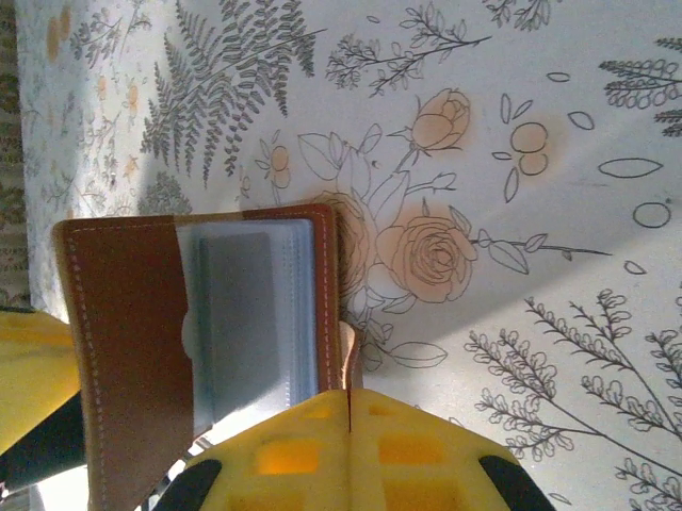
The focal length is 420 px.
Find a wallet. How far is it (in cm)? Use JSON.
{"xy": [205, 314], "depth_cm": 17.2}
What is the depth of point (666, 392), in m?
0.087
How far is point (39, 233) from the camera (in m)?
0.446
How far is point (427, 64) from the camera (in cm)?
12.1
